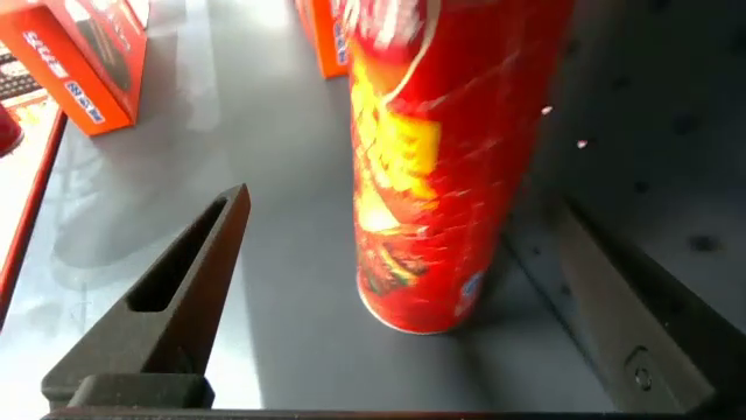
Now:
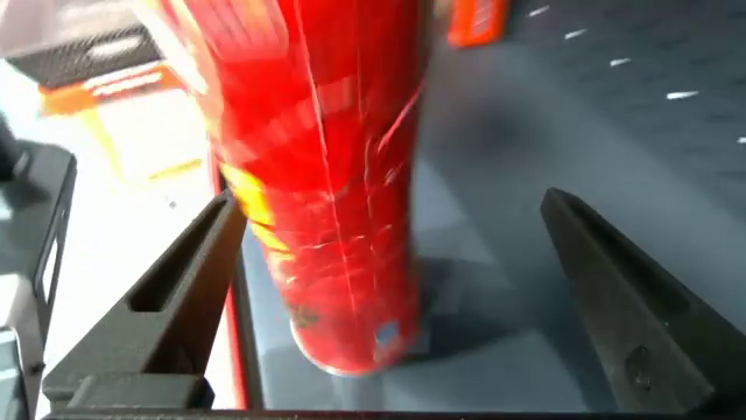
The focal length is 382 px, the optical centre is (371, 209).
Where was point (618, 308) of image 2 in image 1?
on the gripper
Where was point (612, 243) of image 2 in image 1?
on the gripper
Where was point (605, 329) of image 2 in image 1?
on the gripper
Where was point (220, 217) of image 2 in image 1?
on the gripper
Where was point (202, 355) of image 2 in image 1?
on the gripper
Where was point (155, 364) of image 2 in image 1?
on the gripper
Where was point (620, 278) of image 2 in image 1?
on the gripper
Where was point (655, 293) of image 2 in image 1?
on the gripper
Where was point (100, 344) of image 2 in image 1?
on the gripper
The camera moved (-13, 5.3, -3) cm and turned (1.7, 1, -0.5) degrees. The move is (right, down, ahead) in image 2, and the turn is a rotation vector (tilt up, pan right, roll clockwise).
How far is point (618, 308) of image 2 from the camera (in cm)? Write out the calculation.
In image 1: it moves with the camera, so can't triangulate
Depth ≈ 8.6 cm
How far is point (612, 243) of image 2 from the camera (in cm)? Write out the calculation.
In image 1: it moves with the camera, so can't triangulate
Depth ≈ 9.4 cm
